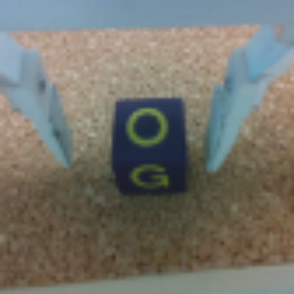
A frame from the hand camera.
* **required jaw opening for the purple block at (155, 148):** 0.032 metres
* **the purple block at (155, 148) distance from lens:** 0.167 metres
